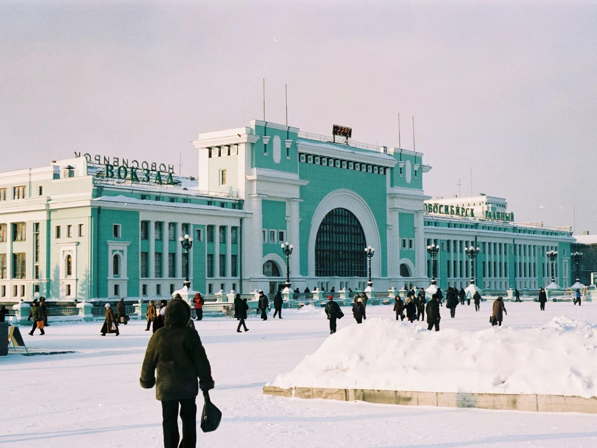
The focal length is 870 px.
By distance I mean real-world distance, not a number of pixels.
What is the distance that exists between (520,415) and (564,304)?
59.6 meters

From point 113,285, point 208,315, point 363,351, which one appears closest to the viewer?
point 363,351

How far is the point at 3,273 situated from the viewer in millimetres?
71404

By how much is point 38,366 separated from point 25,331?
17314 millimetres

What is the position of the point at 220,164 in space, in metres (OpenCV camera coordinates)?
(-7.15, -5.43, 79.80)

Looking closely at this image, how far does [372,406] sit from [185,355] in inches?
204

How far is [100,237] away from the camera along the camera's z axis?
6553 cm

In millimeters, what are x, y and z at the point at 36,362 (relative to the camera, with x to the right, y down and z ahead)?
(-6587, 3481, 21964)

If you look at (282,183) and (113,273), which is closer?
(113,273)

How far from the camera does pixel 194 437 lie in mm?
8952

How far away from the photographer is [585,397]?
12381 millimetres

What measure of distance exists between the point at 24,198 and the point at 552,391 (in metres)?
66.3

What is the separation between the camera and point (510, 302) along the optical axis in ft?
250

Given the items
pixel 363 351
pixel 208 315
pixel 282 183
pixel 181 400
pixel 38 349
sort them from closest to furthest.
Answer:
1. pixel 181 400
2. pixel 363 351
3. pixel 38 349
4. pixel 208 315
5. pixel 282 183

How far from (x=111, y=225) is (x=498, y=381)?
56.3m

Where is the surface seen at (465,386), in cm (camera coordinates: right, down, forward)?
(253, 245, 1318)

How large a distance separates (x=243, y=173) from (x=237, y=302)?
44.8m

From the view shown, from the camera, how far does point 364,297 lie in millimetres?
45948

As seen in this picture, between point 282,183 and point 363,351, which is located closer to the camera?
point 363,351

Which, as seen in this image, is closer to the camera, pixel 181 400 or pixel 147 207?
pixel 181 400

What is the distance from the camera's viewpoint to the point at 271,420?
1223cm

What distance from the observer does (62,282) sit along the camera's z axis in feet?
218

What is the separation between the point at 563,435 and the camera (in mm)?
10885
